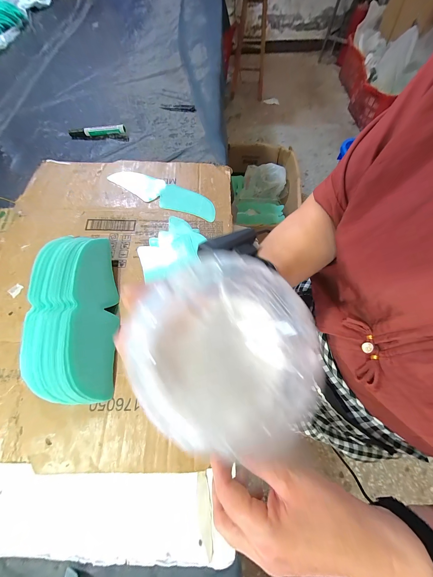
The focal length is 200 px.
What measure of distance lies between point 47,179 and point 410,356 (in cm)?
64.6

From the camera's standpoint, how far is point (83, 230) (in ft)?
1.208

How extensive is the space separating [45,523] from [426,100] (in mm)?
526

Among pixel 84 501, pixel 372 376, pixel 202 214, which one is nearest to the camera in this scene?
pixel 372 376

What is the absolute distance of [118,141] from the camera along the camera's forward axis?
48.7cm

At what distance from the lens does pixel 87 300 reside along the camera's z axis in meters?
0.280

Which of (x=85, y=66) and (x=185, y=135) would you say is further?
(x=85, y=66)

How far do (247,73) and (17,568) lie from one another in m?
2.624

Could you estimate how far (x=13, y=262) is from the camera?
0.345 m

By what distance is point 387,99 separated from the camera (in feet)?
4.076

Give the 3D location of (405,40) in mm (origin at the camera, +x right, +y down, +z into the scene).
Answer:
(1112, -1462, 1183)

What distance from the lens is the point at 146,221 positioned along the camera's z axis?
37.5 cm

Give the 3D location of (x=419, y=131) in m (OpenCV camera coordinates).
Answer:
(0.144, -0.112, 0.143)

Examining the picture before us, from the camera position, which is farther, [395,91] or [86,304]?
[395,91]

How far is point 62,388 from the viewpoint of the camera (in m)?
0.234

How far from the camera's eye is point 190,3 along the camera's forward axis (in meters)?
0.868

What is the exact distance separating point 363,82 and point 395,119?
1.930 m

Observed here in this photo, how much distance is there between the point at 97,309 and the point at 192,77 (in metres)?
0.731

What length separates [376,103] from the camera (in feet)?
4.266

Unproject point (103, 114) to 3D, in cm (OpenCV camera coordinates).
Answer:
(-30.4, -46.8, 54.0)

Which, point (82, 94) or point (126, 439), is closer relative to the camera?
point (126, 439)

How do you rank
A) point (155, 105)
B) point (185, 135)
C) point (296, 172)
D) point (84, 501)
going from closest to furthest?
point (84, 501)
point (185, 135)
point (155, 105)
point (296, 172)

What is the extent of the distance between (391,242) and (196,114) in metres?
0.585
